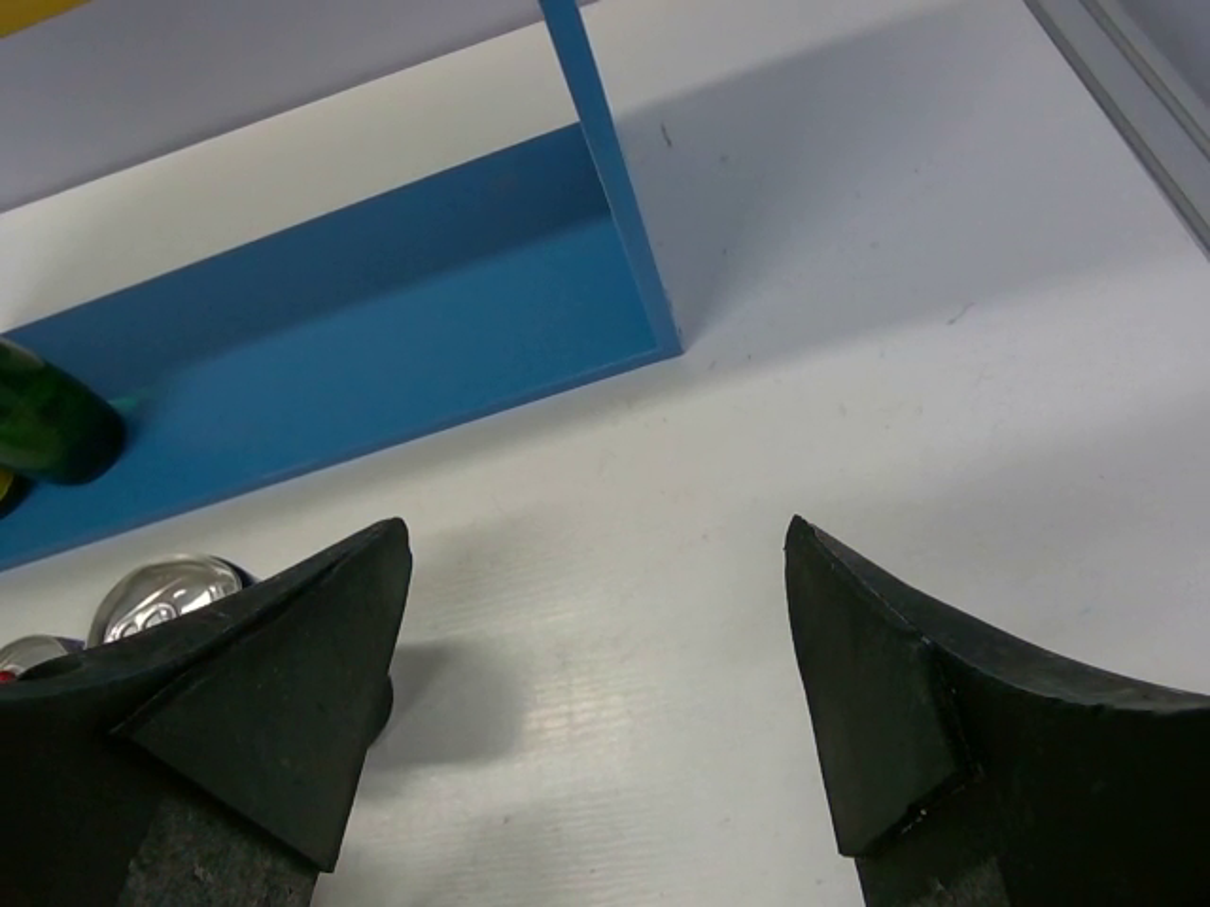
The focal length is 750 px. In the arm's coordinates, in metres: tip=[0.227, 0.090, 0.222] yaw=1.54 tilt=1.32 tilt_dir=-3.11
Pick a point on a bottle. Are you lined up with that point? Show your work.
Bottle: at (61, 433)
Where the gripper would land if lowered vertically: (735, 687)
Error right in the image ≈ -0.386 m
Error up in the image ≈ 0.149 m
Image right, in the arm's axes = (cos(yaw), sin(yaw)) = (cos(1.54), sin(1.54)) = (0.031, 1.000)
Image up, in the arm's axes = (-sin(yaw), cos(yaw)) = (-1.000, 0.031)
Move = error right × image right + error up × image up = -0.386 × (0.031, 1.000) + 0.149 × (-1.000, 0.031) = (-0.161, -0.381) m
Goal = tip + move = (0.227, 0.090) + (-0.161, -0.381) = (0.066, -0.291) m
Length of the move = √((-0.161)² + (-0.381)²) = 0.414 m
Lined up (within 0.02 m)? 0.414 ≥ 0.02, so no
